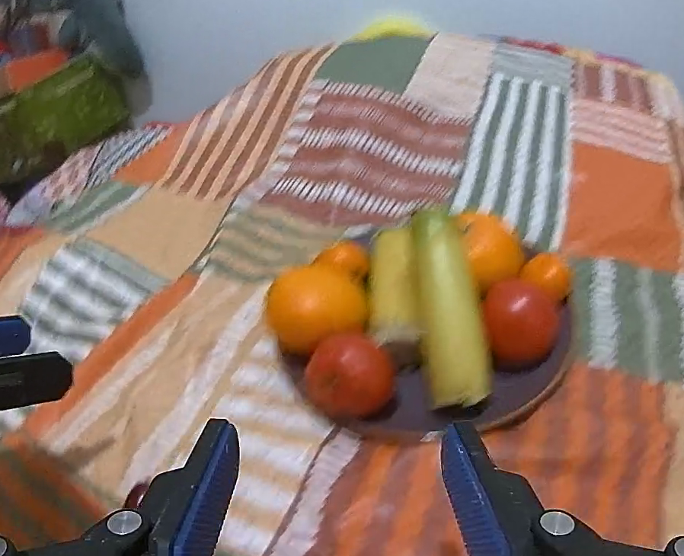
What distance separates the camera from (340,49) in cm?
55.9

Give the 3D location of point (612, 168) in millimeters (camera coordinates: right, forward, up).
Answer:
(268, 405, 114)

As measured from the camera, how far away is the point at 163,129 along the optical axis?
852mm

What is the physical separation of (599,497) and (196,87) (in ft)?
5.240

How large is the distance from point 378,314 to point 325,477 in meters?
0.099

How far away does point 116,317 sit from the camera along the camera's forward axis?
33.5cm

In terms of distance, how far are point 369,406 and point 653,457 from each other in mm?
156

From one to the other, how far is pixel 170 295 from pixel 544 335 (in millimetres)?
275

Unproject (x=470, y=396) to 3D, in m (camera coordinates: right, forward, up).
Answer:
(0.064, 0.225, -0.058)

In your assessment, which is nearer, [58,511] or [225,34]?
[58,511]

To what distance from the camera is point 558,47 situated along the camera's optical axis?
1.907 feet

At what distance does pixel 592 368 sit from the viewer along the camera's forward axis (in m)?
0.250

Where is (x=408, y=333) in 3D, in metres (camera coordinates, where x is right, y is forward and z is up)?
(0.037, 0.256, -0.030)

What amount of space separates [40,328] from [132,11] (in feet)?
4.675

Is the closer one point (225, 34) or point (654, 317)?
point (654, 317)

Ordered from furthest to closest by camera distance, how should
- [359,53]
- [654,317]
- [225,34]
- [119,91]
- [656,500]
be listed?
[119,91] → [225,34] → [359,53] → [654,317] → [656,500]

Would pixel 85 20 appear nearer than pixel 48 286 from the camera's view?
No

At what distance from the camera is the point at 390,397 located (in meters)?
0.258

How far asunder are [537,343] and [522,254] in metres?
0.069

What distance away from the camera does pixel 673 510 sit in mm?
176

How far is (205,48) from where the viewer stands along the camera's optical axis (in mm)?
1350

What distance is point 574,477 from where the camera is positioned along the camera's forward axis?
19.9 centimetres

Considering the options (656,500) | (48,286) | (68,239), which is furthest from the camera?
(68,239)
